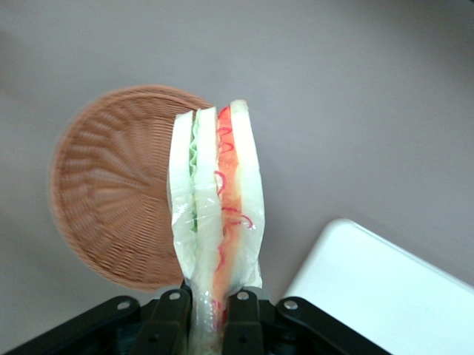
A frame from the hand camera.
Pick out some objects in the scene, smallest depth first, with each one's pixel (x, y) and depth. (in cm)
brown wicker basket: [109, 174], 43.9 cm
white rectangular board: [398, 301], 47.0 cm

